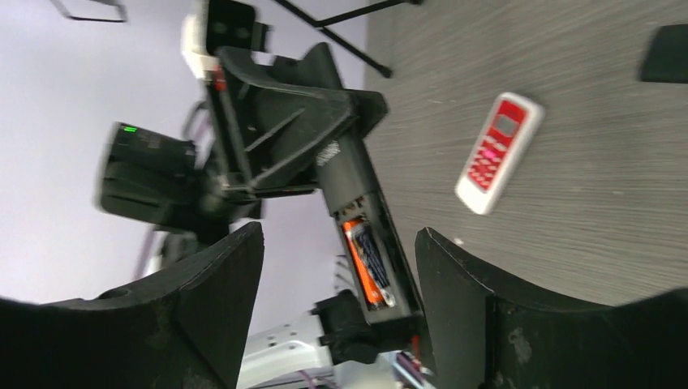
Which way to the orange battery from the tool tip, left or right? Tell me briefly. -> That's right.
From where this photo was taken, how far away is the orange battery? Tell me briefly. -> It's about 173 mm away.
